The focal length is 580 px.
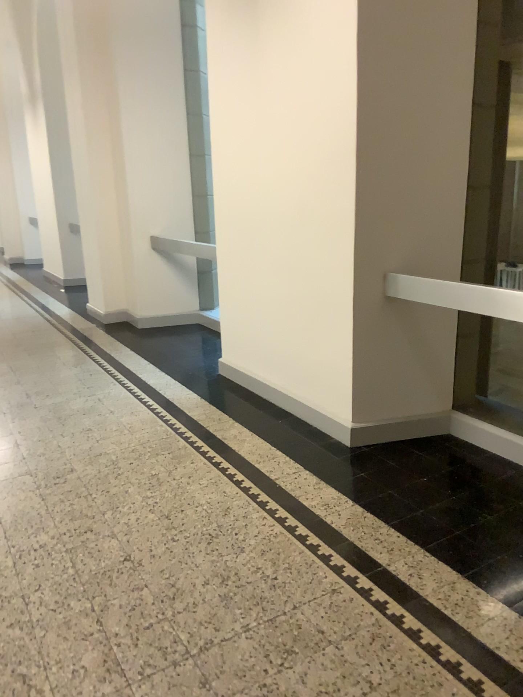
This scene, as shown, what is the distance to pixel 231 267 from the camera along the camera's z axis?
13.5 feet

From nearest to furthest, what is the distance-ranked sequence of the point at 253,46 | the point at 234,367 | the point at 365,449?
the point at 365,449 < the point at 253,46 < the point at 234,367

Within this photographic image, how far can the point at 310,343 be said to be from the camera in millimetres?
3412

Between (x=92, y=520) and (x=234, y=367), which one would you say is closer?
(x=92, y=520)

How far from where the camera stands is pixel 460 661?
5.75ft

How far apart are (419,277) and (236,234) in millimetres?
1516

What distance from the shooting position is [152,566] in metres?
2.25

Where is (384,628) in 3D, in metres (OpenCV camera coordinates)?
(0.40, 0.92, 1.89)

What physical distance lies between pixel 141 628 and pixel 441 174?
2478 millimetres

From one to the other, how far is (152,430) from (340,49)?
232 cm

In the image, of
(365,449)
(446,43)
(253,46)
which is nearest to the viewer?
(446,43)

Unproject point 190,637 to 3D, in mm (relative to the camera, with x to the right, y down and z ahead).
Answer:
(-235, 949, 1886)

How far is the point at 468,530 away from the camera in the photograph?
2381 mm

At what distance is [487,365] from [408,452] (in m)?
0.71

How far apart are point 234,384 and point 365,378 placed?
1.36m

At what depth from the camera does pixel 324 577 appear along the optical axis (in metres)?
2.15

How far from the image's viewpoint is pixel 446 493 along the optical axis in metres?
2.68

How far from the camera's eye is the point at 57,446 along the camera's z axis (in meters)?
3.33

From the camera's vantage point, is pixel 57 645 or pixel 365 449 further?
pixel 365 449

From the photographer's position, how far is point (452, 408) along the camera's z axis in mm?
3359

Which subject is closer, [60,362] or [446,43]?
[446,43]

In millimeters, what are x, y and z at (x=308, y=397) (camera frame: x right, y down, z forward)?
(275, 310, 3512)

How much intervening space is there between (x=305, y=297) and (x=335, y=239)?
1.49ft
